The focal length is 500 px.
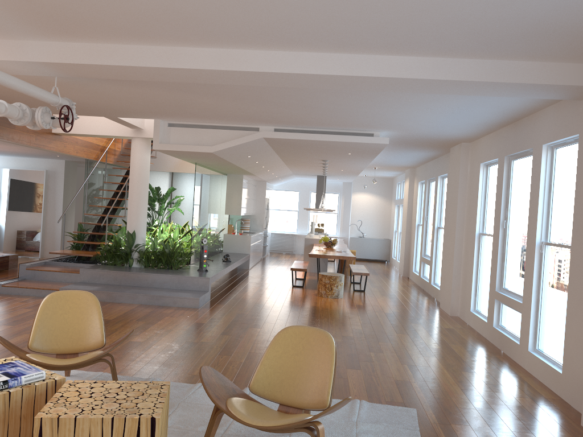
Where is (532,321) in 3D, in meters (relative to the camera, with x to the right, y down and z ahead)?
(2.49, 1.06, 5.20)

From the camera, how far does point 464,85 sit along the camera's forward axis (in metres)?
4.17

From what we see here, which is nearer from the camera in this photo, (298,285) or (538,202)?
(538,202)

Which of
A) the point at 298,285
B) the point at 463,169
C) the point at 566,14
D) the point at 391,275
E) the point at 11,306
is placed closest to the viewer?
the point at 566,14

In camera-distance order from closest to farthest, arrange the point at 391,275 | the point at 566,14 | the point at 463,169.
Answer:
the point at 566,14
the point at 463,169
the point at 391,275

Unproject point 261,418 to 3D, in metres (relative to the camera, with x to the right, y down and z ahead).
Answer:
(-0.16, 1.10, 2.77)

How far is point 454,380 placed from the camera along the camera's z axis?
4759mm

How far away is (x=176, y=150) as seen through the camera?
737 centimetres

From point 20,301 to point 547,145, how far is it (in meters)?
6.95

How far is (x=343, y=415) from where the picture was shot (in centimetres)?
378

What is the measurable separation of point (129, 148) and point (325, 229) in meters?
7.54

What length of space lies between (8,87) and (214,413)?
313cm

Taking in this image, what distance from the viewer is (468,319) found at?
24.1 feet

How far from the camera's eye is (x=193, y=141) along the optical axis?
7.48 metres

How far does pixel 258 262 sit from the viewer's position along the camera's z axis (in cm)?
1392

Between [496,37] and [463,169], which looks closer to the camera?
[496,37]

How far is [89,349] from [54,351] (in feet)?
0.83

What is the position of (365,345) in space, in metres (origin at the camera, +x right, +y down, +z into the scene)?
(0.86, 1.46, 5.84)

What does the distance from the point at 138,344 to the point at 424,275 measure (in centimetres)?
723

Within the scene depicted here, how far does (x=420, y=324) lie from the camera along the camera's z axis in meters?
7.16

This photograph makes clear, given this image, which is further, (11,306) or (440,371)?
(11,306)

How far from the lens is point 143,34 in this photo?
391cm

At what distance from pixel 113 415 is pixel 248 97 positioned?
12.8ft
